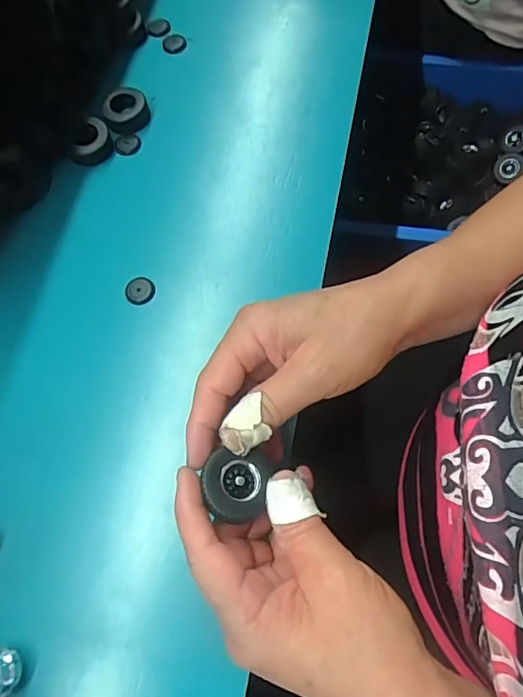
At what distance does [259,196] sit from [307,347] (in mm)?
188

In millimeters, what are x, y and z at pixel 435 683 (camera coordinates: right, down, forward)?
(72, 139, 199)

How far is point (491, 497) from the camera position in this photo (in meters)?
0.23

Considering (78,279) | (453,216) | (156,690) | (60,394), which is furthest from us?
(453,216)

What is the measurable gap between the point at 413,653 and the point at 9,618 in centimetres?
22.6

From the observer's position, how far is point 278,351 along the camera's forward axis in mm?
246

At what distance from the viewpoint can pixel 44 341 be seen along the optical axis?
0.35 metres

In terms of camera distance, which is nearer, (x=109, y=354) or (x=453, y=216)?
(x=109, y=354)

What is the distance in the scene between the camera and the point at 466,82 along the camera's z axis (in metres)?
0.68

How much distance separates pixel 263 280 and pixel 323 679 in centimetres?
24.0

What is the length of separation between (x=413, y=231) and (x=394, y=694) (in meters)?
0.47

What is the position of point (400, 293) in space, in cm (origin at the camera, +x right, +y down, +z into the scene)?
(7.1, -2.8, 24.6)

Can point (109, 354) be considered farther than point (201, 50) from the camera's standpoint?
No

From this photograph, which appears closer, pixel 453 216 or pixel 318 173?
pixel 318 173

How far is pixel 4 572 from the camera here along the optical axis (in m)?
0.29

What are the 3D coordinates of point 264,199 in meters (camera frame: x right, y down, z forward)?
(0.002, -0.116, 0.377)

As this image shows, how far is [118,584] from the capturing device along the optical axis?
28.1cm

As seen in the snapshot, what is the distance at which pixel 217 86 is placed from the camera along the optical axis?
17.37 inches

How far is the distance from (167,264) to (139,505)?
17.1cm

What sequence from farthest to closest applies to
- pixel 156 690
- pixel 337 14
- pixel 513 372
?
pixel 337 14
pixel 156 690
pixel 513 372

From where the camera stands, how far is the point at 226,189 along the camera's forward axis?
0.39 meters

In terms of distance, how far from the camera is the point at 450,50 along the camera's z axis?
2.235 feet

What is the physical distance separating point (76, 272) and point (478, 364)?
0.30 meters
